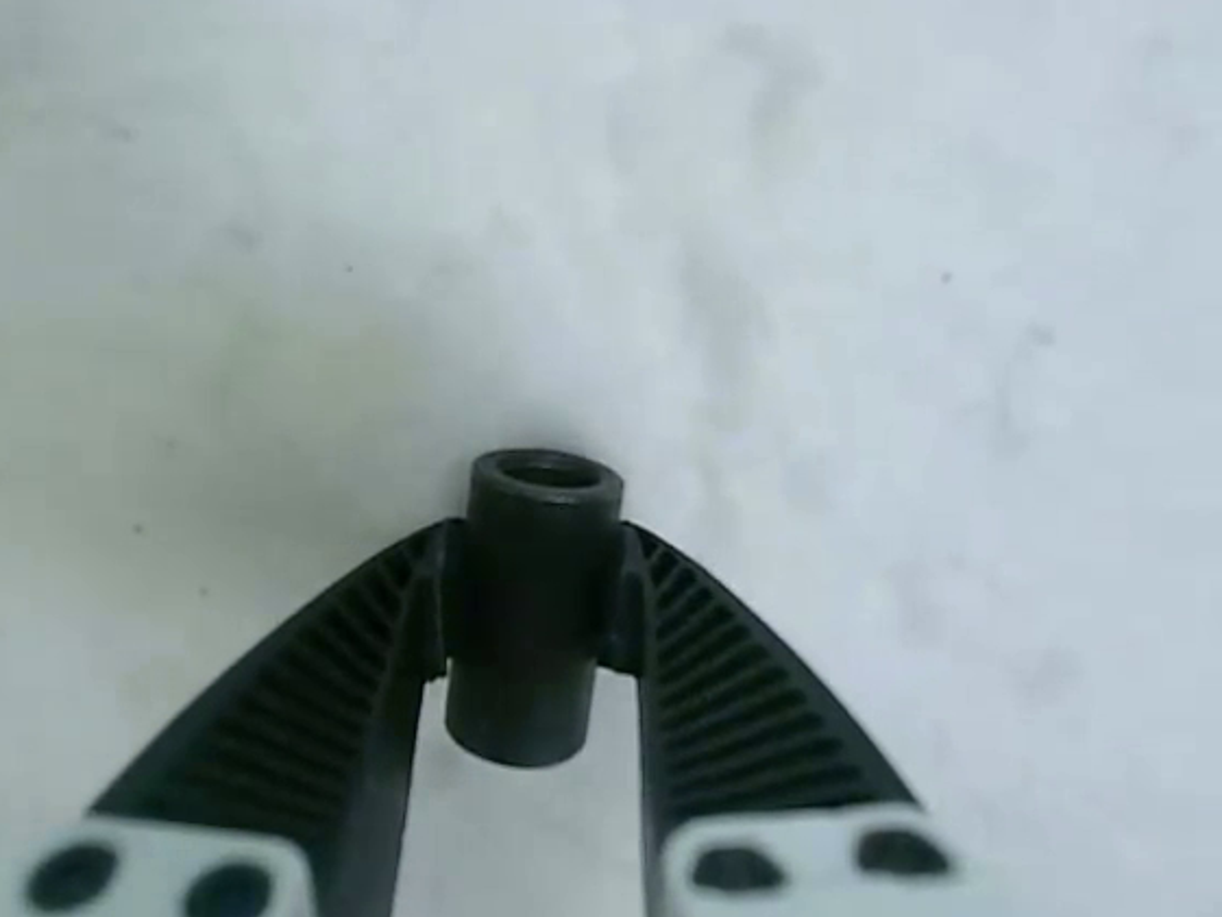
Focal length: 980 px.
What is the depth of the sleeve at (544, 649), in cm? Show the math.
True span ≈ 4.0 cm
Opposite edges: (544, 449), (544, 765)
Span in the image = 765 - 449 = 316 px
Depth = focal length · true span / span in the image = 980 · 4.0 / 316 = 12.4 cm
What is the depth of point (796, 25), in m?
0.098
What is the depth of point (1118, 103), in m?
0.099
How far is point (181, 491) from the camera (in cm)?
12.4
